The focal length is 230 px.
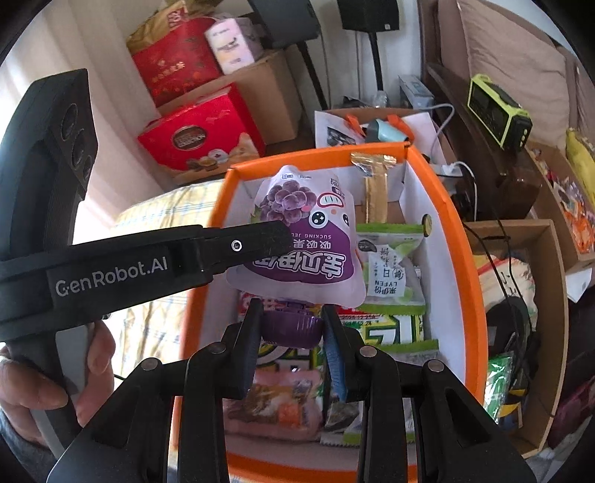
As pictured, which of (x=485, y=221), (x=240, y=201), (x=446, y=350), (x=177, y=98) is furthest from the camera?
(x=177, y=98)

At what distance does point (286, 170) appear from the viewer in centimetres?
14.6

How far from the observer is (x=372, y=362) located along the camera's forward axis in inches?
2.73

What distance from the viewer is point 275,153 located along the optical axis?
2.042 ft

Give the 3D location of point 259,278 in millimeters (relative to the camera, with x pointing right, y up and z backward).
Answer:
(-17, -17, -121)

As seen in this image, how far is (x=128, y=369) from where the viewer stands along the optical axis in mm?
206

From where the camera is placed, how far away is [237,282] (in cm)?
11.9

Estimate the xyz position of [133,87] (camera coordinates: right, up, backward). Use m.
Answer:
(-0.463, 0.467, -0.425)

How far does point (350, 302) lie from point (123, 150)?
1.980 ft

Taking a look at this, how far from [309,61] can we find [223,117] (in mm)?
353

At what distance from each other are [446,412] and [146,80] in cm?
80.6

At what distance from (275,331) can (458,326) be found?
11.2 cm

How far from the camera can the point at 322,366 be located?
0.153 metres

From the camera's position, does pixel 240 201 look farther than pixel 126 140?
No

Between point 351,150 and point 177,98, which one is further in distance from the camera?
point 177,98

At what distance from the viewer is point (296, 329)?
10.3cm

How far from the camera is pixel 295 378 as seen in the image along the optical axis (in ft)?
0.468

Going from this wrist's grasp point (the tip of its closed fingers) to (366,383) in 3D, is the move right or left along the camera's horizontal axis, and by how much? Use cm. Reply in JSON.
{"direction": "right", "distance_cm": 2.4}

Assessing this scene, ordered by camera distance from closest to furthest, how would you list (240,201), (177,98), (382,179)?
1. (382,179)
2. (240,201)
3. (177,98)

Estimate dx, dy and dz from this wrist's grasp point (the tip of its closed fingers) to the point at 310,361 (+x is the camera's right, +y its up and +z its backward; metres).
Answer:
(0.013, -0.050, -0.028)

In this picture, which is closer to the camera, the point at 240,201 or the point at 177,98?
the point at 240,201

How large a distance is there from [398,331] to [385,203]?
0.345 ft

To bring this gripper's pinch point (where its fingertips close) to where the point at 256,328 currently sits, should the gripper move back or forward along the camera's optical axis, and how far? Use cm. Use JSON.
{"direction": "back", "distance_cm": 3.3}

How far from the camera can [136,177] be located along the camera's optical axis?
478mm

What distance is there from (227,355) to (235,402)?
0.105 metres

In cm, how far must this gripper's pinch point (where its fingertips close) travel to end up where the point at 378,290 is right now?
7.3

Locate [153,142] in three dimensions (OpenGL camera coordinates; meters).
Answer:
(-0.396, 0.301, -0.523)
